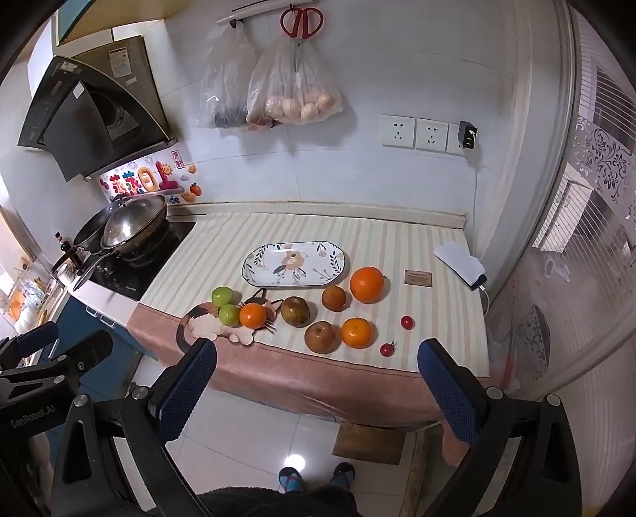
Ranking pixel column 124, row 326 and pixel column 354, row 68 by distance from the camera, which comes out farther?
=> Pixel column 124, row 326.
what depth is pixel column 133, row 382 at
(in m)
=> 1.185 m.
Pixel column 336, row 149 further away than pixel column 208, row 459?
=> No.
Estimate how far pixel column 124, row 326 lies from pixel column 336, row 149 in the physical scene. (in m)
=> 0.838 m.
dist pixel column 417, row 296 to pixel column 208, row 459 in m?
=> 1.257 m.
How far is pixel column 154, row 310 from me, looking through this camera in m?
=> 0.613 m.
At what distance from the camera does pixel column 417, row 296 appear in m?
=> 0.551 m.
